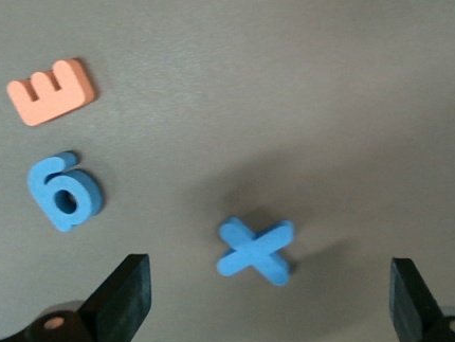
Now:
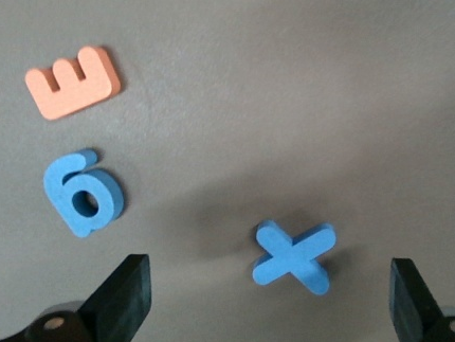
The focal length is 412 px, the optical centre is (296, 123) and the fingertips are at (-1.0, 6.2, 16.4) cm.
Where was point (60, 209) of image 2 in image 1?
[44, 206]
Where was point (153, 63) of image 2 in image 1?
[124, 72]
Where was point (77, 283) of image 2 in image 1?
[63, 273]
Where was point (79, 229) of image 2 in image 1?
[61, 224]
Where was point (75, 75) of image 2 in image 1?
[52, 86]
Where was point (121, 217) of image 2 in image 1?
[99, 213]
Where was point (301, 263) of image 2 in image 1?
[261, 256]
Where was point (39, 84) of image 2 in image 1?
[20, 94]
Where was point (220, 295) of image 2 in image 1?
[191, 286]
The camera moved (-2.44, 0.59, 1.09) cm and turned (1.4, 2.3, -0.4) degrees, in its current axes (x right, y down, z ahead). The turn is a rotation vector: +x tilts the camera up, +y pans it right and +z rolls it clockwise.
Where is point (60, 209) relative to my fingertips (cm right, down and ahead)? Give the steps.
Same point in image 1: (44, 206)
Lens distortion: small
Corrected for the turn = (44, 206) rotated by (-1.4, -2.3, 0.4) degrees = (19, 217)
Parallax in x = 19 - 60 = -41 px
Pixels from centre = 19 - 296 = -277 px
Depth = (focal length · move right - pixels from centre · move ahead) / parallax = (412 · (-2.44) - (-277) · 1.09) / (-41) = (-1005.28 - (-301.93)) / (-41) = -703.35 / (-41) = 17.2 cm
Right of the camera = (x - centre x) · depth / focal length = (60 - 296) · 17.2 / 412 = -9.9 cm
Down from the camera = (y - centre y) · depth / focal length = (209 - 123) · 17.2 / 412 = 3.6 cm
Offset = (right, down, depth) - fingertips = (-9.9, 3.6, 17.2) - (-1.0, 6.2, 16.4) = (-8.9, -2.6, 0.8) cm
Between the fingers? no
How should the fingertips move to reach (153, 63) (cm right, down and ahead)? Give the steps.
Same point in image 1: (124, 72)
Lens distortion: small
Corrected for the turn = (124, 72) rotated by (-1.4, -2.3, 0.4) degrees = (105, 80)
Parallax in x = 105 - 153 = -48 px
Pixels from centre = 105 - 296 = -191 px
Depth = (focal length · move right - pixels from centre · move ahead) / parallax = (412 · (-2.44) - (-191) · 1.09) / (-48) = (-1005.28 - (-208.19)) / (-48) = -797.09 / (-48) = 16.6 cm
Right of the camera = (x - centre x) · depth / focal length = (153 - 296) · 16.6 / 412 = -5.8 cm
Down from the camera = (y - centre y) · depth / focal length = (63 - 123) · 16.6 / 412 = -2.4 cm
Offset = (right, down, depth) - fingertips = (-5.8, -2.4, 16.6) - (-1.0, 6.2, 16.4) = (-4.8, -8.6, 0.2) cm
Between the fingers? no
